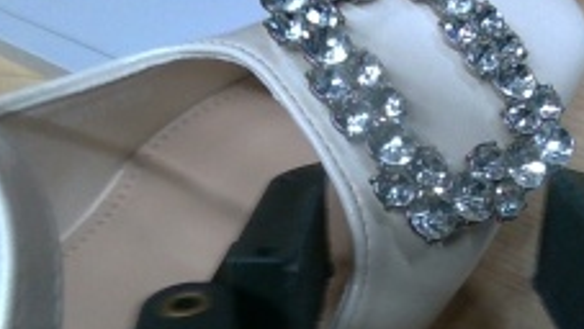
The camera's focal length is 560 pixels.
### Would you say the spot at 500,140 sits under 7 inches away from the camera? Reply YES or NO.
YES

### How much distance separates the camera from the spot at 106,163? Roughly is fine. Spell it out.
five inches

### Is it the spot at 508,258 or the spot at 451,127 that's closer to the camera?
the spot at 451,127

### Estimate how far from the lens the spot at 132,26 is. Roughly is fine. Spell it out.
seven inches

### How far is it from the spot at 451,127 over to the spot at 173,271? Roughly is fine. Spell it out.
three inches

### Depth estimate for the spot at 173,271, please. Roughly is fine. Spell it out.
five inches

